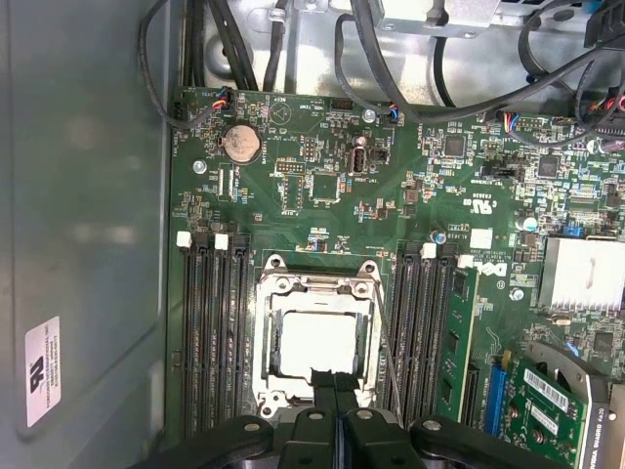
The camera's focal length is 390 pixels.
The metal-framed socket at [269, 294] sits 231 millimeters from the camera.
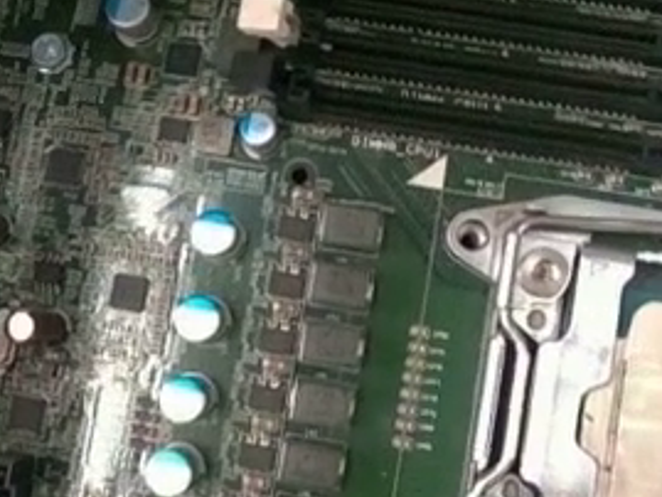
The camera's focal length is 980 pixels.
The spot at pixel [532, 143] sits 176 millimeters from the camera.
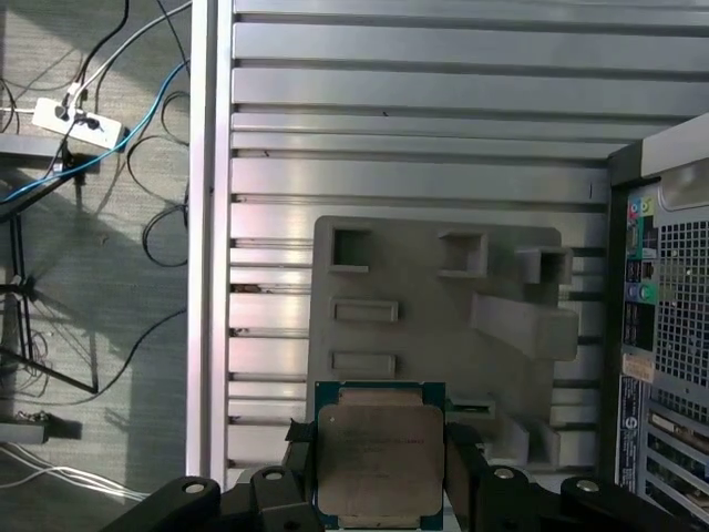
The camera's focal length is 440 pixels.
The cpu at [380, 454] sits 147 millimeters from the camera.
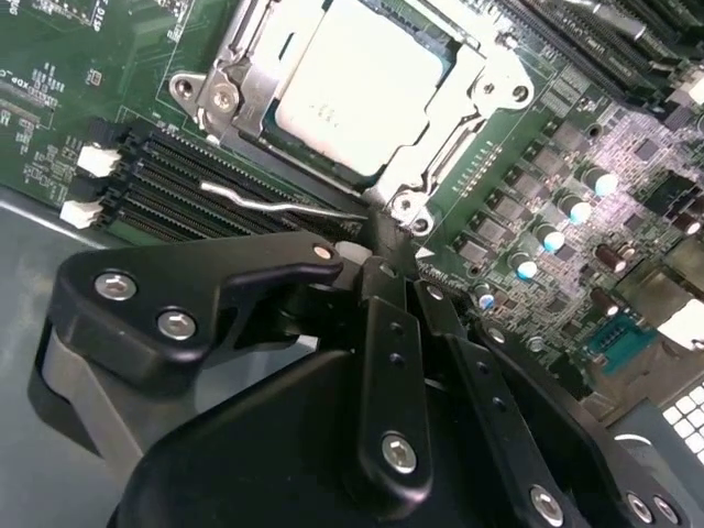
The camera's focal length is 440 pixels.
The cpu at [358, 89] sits 135 millimeters from the camera.
